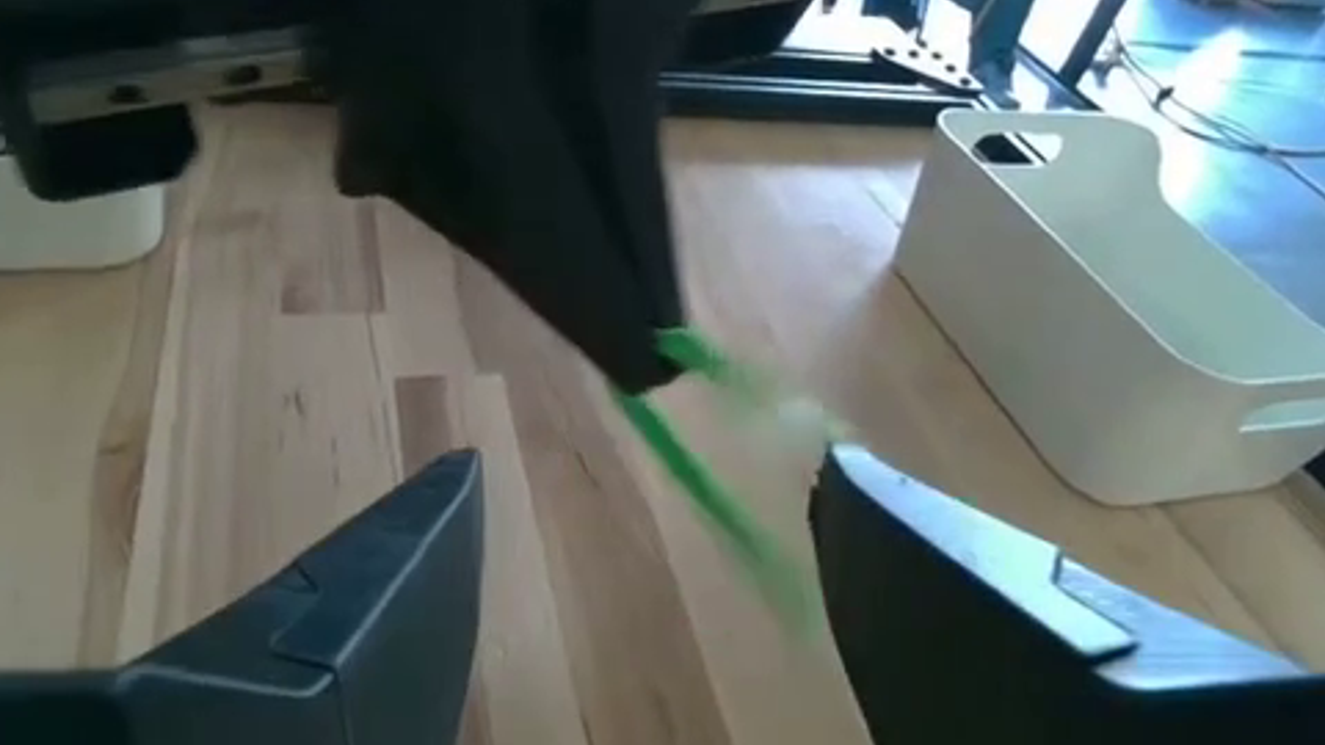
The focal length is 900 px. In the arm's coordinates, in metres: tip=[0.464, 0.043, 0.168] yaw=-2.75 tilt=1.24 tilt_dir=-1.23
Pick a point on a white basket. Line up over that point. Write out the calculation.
White basket: pixel (1169, 376)
Where the gripper would land: below the image
Gap right in the image ≈ 0.225 m
Gap up in the image ≈ 0.169 m
Image right, in the arm's axes = (cos(yaw), sin(yaw)) = (cos(-2.75), sin(-2.75)) = (-0.924, -0.382)
Image up, in the arm's axes = (-sin(yaw), cos(yaw)) = (0.382, -0.924)
Move = gap right × image right + gap up × image up = 0.225 × (-0.924, -0.382) + 0.169 × (0.382, -0.924) = (-0.143, -0.242) m
Target = tip + move = (0.464, 0.043) + (-0.143, -0.242) = (0.321, -0.199) m
Length of the move = √((-0.143)² + (-0.242)²) = 0.281 m
Lined up already (within 0.02 m)? 0.281 ≥ 0.02, so no
